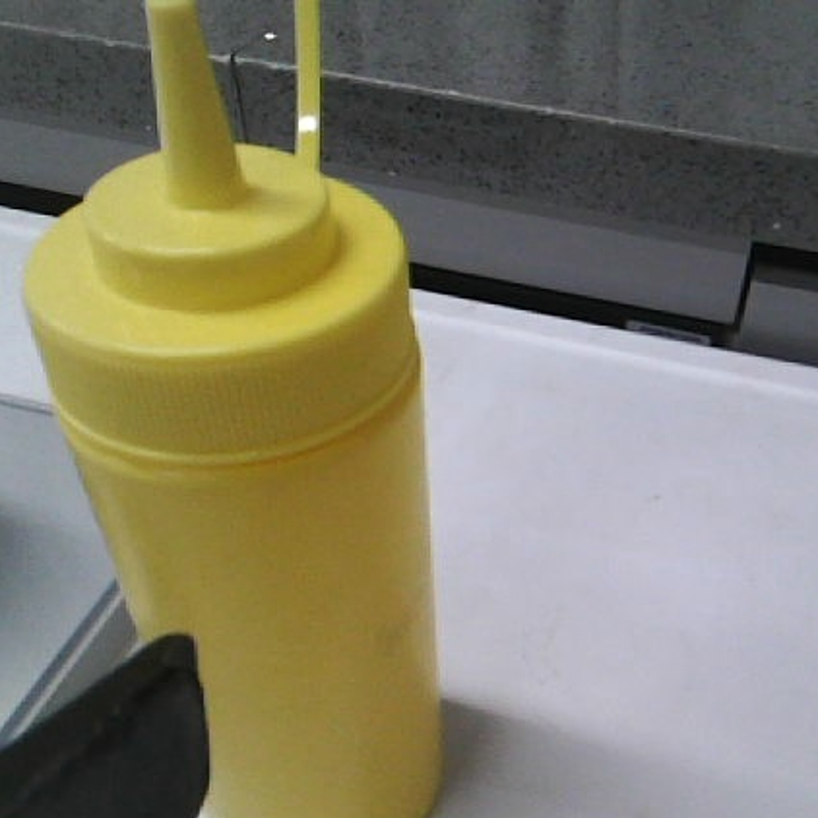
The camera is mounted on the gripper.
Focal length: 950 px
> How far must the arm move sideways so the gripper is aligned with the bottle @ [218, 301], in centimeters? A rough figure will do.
5 centimeters to the left.
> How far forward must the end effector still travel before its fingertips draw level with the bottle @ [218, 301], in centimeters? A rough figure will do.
4 centimeters.
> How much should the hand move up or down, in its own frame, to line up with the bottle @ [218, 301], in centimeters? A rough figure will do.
4 centimeters up.
